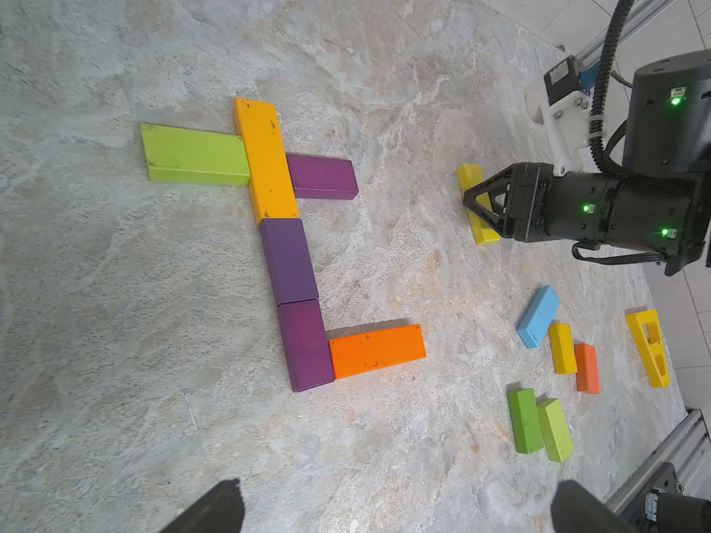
**teleop here, will the block letter at pixel (290,259) fit between the pads at 1 cm open?**
nope

**What would a ruler say the block letter at pixel (290,259) is, lengthwise (centimetres)? Leave out the unit.**
5.9

